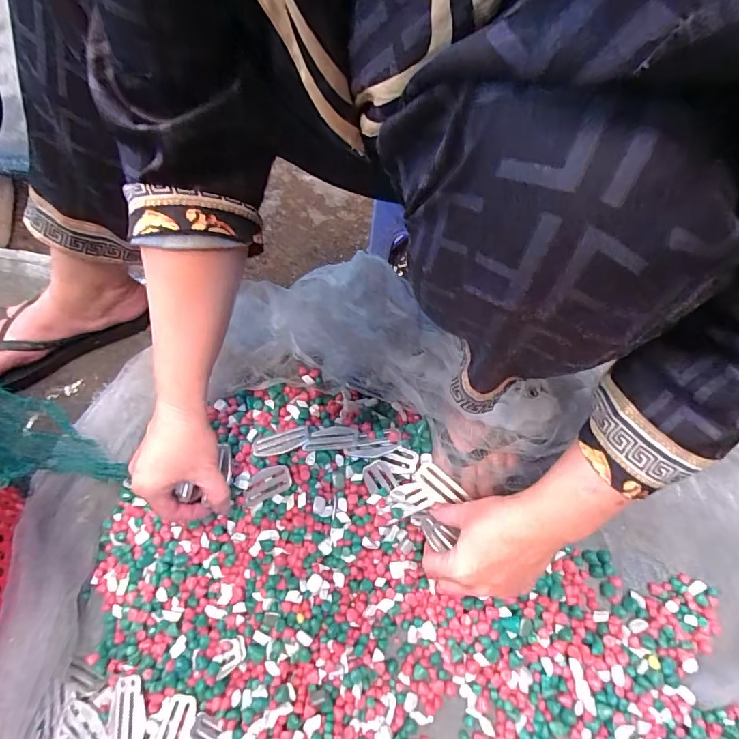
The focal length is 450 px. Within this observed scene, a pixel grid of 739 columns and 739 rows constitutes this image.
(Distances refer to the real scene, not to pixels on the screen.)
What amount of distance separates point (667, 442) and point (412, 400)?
8.67 inches

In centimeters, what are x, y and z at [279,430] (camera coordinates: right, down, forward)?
(-9.8, 6.7, 48.4)

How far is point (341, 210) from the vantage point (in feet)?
2.734

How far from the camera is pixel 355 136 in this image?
254mm

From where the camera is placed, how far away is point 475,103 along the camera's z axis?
0.500 ft

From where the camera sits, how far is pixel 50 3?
299 millimetres

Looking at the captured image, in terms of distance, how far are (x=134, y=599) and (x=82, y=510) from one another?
0.388ft

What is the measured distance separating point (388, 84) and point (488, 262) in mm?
88

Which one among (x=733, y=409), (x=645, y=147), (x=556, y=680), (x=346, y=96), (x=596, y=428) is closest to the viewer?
(x=645, y=147)

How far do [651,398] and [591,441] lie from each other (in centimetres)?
4.8

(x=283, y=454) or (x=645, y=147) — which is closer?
(x=645, y=147)

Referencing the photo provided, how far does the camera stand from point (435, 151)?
0.178 meters

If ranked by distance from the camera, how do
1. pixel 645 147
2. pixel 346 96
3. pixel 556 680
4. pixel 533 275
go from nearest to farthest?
pixel 645 147
pixel 533 275
pixel 346 96
pixel 556 680

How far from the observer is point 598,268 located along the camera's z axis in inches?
6.06

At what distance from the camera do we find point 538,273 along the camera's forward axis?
0.530 feet

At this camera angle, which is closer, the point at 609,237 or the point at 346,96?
the point at 609,237

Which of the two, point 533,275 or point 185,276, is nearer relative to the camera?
point 533,275

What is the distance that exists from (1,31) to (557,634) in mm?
1855

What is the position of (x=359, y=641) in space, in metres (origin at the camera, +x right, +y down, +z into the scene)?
(-0.010, 0.254, 0.410)

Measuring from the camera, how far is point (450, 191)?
0.173 metres

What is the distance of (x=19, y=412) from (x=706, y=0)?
0.575m

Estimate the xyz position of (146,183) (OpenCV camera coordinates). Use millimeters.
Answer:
(-148, -123, 300)

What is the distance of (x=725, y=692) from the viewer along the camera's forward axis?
374 mm
